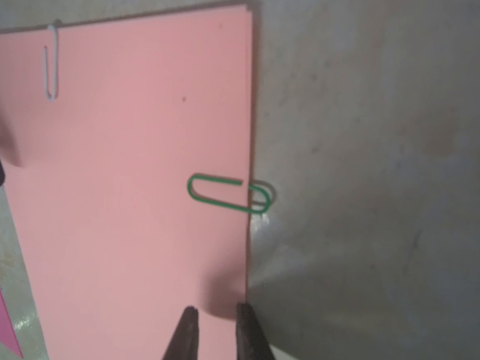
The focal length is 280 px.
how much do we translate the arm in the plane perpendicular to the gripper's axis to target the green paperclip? left by 0.7 cm and up by 4.6 cm
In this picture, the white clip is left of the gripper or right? left
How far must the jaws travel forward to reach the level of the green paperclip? 0.9 cm
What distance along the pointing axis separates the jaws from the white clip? 4.5 cm
